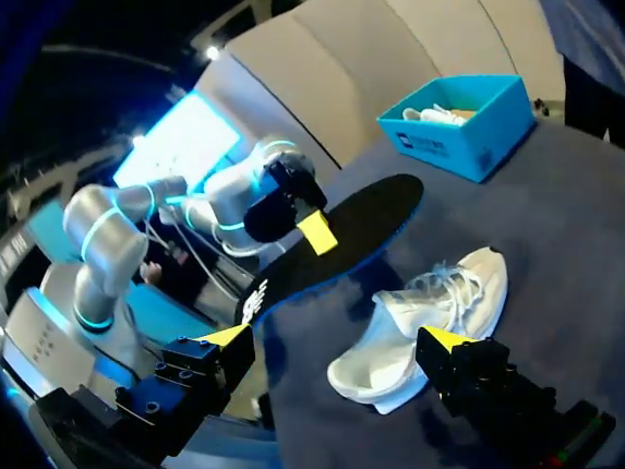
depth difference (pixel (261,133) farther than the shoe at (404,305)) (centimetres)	155
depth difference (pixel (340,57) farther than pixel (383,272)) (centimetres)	109
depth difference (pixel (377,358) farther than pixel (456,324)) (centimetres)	6
